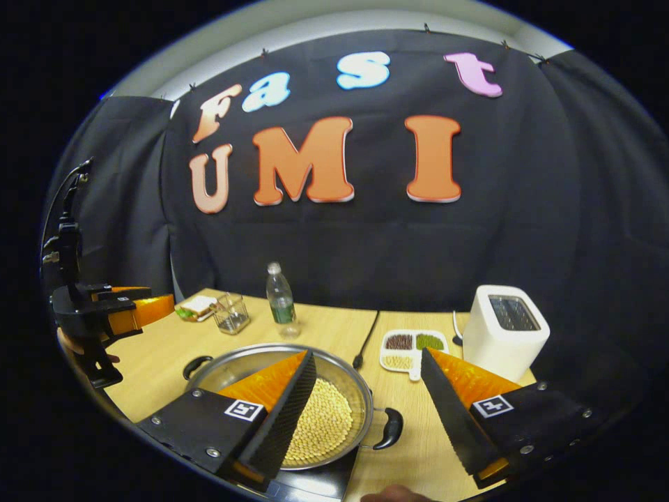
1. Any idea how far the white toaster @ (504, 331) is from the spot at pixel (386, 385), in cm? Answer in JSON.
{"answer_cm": 22.9}
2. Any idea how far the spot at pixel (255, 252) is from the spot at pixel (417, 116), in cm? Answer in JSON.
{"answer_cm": 67.8}
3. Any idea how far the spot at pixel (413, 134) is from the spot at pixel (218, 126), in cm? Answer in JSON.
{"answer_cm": 65.1}
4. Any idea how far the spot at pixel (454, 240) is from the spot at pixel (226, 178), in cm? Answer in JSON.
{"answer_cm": 75.0}
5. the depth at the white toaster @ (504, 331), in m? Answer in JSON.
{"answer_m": 0.254}
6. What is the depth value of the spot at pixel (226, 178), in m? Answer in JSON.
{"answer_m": 0.692}
